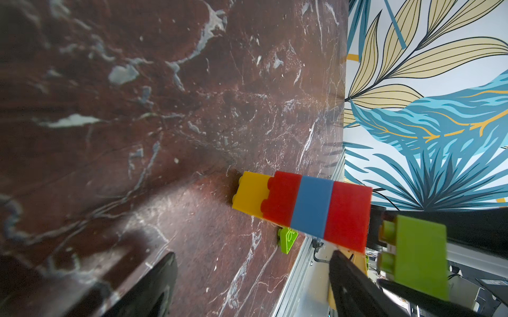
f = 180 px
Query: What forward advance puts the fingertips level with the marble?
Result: 37 mm more.
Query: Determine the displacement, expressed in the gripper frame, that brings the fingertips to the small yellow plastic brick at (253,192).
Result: 0 mm left, 5 mm up and 48 mm forward to reach the small yellow plastic brick at (253,192).
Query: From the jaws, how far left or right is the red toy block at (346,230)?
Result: Close to 48 mm right.
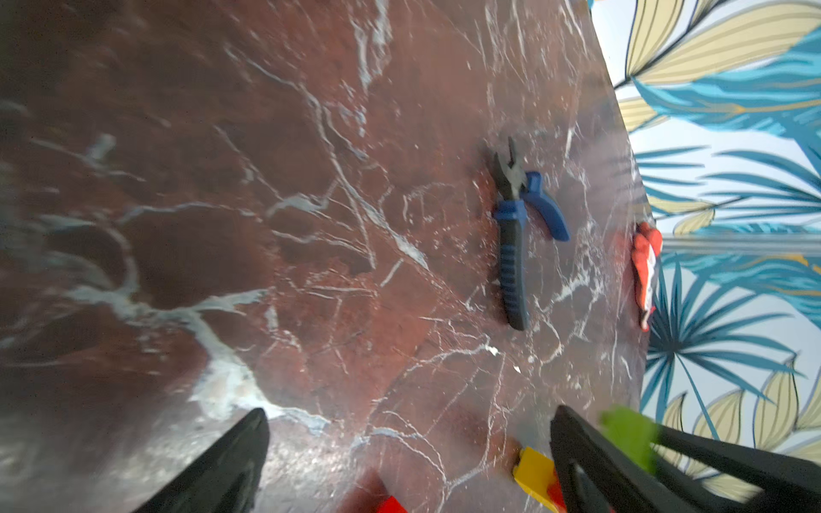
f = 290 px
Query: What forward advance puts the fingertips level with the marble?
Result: 50 mm more.
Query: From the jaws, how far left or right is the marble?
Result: Close to 69 mm left.
